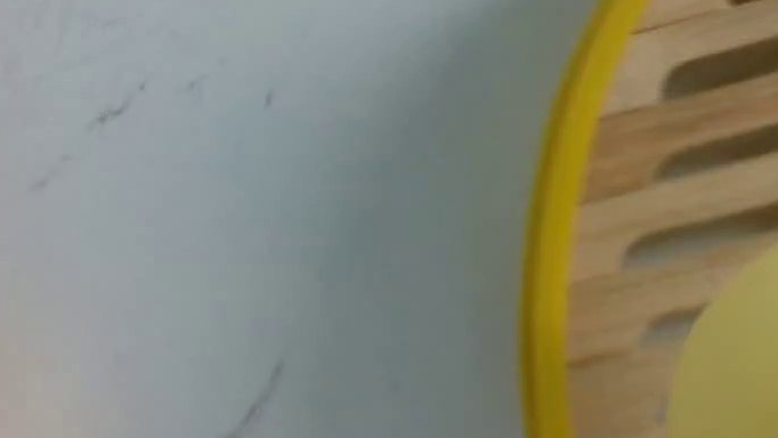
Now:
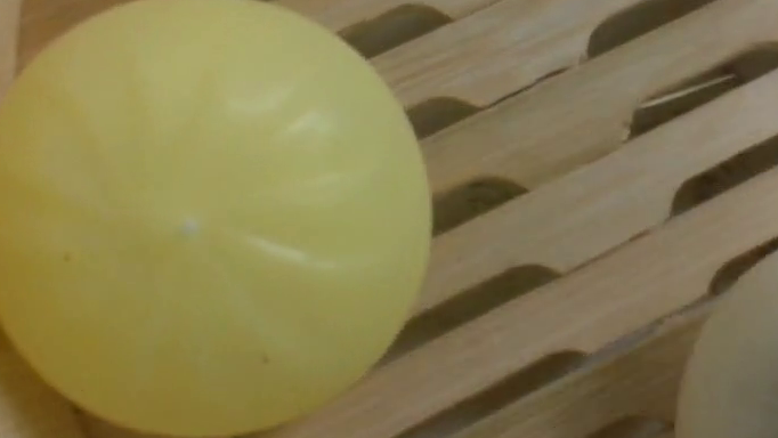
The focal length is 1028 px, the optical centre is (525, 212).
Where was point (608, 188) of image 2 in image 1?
out of view
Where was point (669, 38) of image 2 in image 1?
out of view
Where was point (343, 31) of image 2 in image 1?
out of view
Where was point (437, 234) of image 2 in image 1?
out of view
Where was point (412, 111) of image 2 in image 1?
out of view
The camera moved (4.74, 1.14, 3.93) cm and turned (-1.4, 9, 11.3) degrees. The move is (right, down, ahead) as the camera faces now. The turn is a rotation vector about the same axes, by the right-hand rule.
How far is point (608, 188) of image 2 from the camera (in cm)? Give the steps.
Match in image 1: out of view, so can't triangulate
Estimated depth ≈ 15.7 cm
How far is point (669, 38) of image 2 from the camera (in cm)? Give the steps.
Match in image 1: out of view, so can't triangulate
Estimated depth ≈ 16.0 cm
